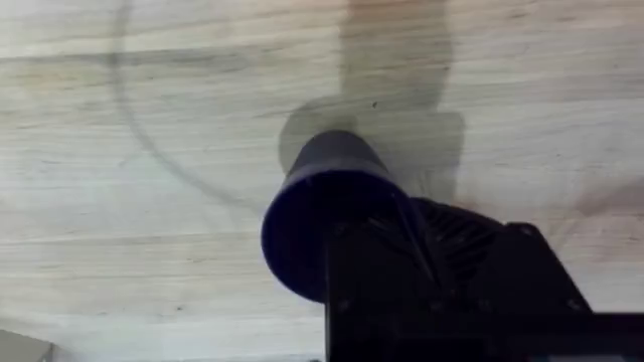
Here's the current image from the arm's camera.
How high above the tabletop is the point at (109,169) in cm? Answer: ~0.0 cm
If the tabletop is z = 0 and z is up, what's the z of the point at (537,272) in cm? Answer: ~16.2 cm
